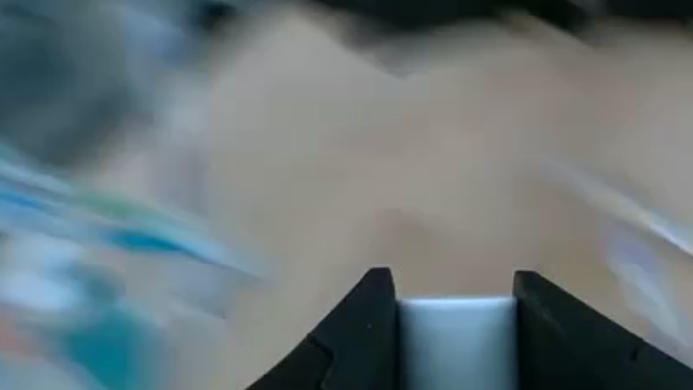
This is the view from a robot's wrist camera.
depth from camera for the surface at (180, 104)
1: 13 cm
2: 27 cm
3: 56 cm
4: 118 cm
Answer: 3: 56 cm
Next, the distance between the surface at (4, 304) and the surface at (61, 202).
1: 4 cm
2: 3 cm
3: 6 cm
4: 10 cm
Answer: 4: 10 cm
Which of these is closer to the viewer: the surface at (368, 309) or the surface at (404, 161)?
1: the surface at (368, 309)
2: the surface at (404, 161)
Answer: 1: the surface at (368, 309)
